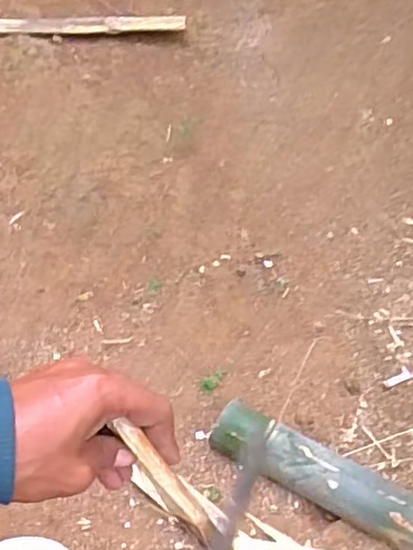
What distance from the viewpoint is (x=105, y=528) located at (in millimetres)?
616

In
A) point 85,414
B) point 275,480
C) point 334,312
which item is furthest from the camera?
point 334,312

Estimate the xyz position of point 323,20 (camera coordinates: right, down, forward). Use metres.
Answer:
(0.191, -0.407, 1.203)

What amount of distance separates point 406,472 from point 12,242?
56.6 cm

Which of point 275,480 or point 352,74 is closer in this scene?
point 275,480

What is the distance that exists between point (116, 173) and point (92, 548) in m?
0.54

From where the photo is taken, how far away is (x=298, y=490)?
0.63 metres

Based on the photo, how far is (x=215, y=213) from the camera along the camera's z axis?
36.39 inches

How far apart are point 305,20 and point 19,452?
106.5cm

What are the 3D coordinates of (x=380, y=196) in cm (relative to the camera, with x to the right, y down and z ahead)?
(24.2, -9.9, 95.5)

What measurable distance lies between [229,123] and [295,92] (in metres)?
0.13

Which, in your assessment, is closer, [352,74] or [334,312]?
[334,312]

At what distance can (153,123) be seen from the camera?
1.02 metres

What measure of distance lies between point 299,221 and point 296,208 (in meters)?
0.02

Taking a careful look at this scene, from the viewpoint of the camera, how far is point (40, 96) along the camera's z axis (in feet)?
3.47

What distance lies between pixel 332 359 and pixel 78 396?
0.51m

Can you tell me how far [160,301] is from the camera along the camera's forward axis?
814 mm

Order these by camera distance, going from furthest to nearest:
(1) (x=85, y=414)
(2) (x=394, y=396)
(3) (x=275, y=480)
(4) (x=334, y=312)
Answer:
(4) (x=334, y=312)
(2) (x=394, y=396)
(3) (x=275, y=480)
(1) (x=85, y=414)

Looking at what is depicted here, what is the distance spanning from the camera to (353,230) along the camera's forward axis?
3.010 ft

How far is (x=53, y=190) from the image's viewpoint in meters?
0.92

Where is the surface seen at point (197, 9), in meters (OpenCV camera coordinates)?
(-0.022, -0.434, 1.211)

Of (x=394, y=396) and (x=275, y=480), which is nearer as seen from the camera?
(x=275, y=480)

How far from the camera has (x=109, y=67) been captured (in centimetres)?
111.2
